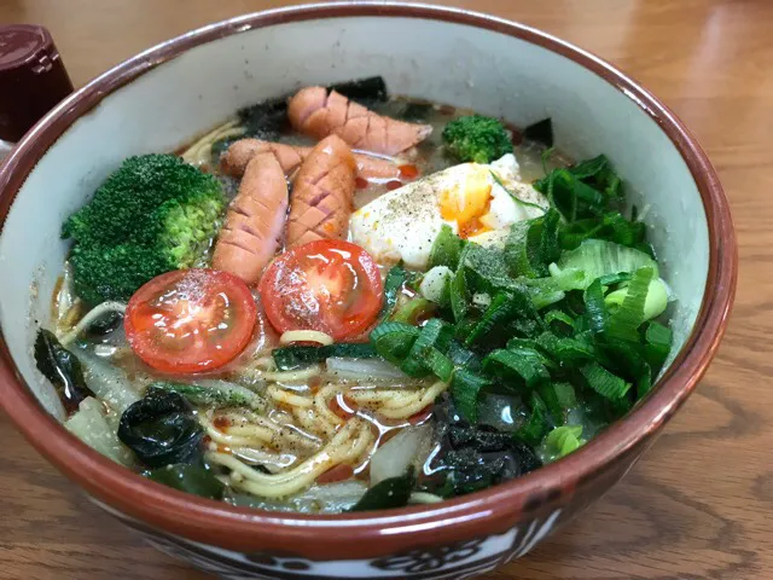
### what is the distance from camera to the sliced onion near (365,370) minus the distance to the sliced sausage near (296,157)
Roughly -5.8 cm

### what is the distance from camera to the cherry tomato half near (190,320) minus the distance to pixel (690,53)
Roughly -12.7 cm

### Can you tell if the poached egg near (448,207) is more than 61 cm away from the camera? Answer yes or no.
No

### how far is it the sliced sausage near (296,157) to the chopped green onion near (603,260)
Roughly 10.8 cm

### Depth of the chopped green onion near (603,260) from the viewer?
Roughly 29.7 cm

